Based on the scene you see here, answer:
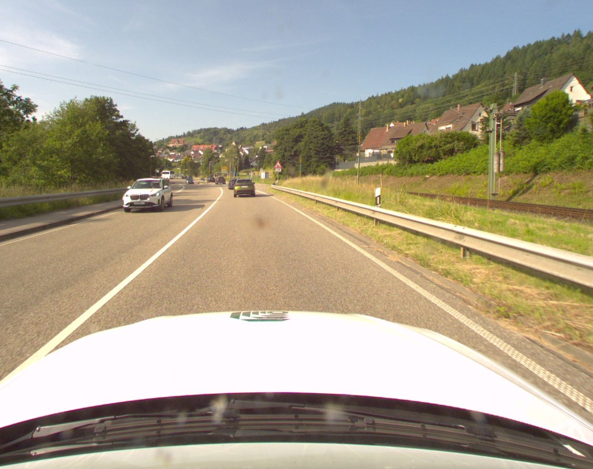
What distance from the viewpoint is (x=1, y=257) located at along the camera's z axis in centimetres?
669

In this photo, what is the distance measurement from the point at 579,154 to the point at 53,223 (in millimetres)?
35405

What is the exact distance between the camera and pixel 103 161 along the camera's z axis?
2751cm

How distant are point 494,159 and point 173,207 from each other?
2515 cm

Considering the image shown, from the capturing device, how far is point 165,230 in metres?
10.4

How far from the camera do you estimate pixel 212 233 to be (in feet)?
31.6

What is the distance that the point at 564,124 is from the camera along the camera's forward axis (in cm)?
3400

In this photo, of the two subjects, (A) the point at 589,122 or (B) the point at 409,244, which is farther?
(A) the point at 589,122

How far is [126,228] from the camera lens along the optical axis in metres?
10.8

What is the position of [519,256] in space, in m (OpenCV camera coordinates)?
(2.67, 0.22, 4.79)

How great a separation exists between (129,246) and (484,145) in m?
47.4

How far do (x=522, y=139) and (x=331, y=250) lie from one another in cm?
4013

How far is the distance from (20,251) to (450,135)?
173 feet

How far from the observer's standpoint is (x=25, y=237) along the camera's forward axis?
359 inches

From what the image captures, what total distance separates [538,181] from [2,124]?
3959cm

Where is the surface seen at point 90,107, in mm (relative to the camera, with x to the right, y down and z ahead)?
(-26671, -15969, 41187)

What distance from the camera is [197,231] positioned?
10.2m

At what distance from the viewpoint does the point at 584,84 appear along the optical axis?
176 feet

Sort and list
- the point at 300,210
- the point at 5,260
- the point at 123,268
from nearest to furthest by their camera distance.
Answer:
the point at 123,268 < the point at 5,260 < the point at 300,210

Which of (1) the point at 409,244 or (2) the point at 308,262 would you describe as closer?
(2) the point at 308,262

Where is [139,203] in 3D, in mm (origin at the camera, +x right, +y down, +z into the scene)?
(-7874, -1474, 16815)

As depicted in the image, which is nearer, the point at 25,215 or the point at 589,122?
the point at 25,215

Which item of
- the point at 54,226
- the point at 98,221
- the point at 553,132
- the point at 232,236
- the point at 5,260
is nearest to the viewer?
the point at 5,260
